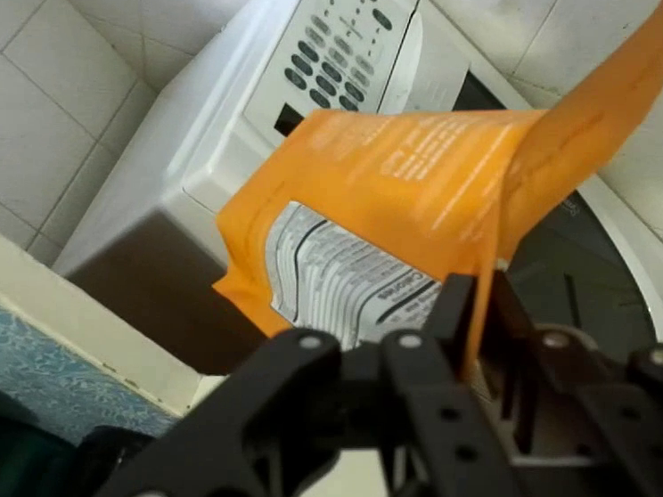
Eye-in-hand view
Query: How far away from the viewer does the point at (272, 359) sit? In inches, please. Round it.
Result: 5 inches
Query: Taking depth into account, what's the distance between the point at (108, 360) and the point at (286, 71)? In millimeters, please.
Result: 184 millimeters
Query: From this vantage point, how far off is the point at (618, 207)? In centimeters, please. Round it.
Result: 58 centimeters
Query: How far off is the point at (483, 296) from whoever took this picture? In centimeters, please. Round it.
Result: 15 centimeters
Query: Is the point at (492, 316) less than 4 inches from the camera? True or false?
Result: false
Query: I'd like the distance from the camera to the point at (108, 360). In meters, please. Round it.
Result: 0.27 meters
